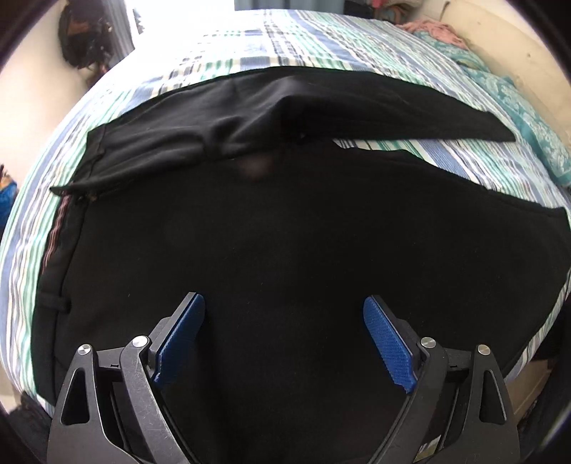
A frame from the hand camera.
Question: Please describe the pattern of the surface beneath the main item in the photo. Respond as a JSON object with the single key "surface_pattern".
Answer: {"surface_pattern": "striped"}

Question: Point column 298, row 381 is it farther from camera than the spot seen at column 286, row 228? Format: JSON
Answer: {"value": false}

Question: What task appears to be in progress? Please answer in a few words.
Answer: Folding or spreading out dark fabric

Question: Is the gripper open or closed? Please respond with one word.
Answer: Open

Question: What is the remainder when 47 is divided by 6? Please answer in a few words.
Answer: The remainder is 5.

